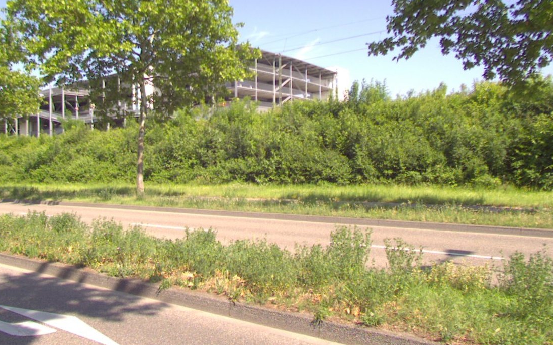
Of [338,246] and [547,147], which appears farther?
[547,147]

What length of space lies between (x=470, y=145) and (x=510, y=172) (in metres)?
2.05

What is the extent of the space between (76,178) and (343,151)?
2404cm

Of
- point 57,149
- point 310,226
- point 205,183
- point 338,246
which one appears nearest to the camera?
point 338,246

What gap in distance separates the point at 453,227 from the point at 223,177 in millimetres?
21203

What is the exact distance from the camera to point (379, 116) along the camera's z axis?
30893 mm

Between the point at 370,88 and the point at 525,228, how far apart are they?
2466cm

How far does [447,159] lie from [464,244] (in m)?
16.2

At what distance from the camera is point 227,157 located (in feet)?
109

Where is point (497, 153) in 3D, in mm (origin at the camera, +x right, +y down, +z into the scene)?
(9661, -813, 23669)

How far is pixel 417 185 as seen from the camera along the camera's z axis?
976 inches

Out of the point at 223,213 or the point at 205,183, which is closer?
the point at 223,213

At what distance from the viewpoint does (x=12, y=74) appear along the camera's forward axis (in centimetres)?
2917

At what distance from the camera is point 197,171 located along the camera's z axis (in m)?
33.5

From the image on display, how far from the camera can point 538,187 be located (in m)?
22.4

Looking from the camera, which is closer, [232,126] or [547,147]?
[547,147]

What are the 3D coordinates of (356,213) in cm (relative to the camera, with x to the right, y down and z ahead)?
(205, 104, 1364)

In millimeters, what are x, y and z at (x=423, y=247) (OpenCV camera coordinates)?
(2546, 1278, 9271)

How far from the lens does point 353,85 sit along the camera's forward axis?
33.2m

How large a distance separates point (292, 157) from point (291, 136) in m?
3.81

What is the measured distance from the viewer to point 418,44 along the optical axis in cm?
1512

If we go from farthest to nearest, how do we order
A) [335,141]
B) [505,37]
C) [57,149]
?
[57,149]
[335,141]
[505,37]

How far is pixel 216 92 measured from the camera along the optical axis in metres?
21.1
